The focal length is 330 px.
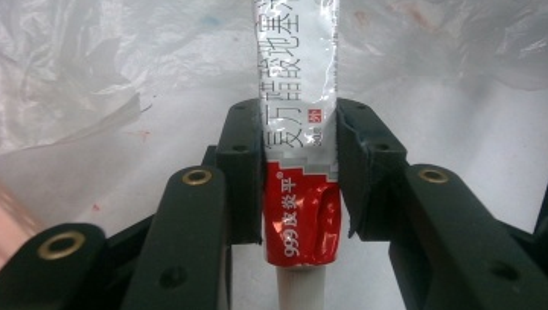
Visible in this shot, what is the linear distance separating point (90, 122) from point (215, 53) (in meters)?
0.080

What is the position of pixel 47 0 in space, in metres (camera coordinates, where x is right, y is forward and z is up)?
(-0.143, 0.208, 0.098)

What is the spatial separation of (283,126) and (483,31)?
0.223 metres

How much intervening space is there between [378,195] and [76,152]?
0.495 feet

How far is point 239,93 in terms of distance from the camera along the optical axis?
19.1 centimetres

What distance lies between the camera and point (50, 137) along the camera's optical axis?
0.548ft

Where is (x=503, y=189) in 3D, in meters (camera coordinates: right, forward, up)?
(0.125, 0.177, -0.019)

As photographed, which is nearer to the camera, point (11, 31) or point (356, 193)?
point (356, 193)

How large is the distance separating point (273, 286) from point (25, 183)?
0.409 feet

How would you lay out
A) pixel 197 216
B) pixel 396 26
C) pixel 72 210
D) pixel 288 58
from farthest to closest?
pixel 396 26 → pixel 72 210 → pixel 288 58 → pixel 197 216

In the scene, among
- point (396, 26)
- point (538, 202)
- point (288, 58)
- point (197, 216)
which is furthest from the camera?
point (396, 26)

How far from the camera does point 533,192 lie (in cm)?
17.7

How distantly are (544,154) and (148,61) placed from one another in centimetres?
24.0

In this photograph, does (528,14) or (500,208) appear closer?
(500,208)

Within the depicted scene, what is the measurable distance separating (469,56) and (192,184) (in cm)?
22.4

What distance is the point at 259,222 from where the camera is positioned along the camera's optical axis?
0.085 m

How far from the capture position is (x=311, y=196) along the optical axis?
0.093 metres

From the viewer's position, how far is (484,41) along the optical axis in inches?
9.03

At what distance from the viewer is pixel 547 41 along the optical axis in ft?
0.756

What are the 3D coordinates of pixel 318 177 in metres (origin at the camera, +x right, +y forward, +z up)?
(0.013, 0.094, -0.006)

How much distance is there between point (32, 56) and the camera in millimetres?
187

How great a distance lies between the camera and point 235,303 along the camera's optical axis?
14.1 centimetres

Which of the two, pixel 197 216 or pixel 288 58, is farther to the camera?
pixel 288 58
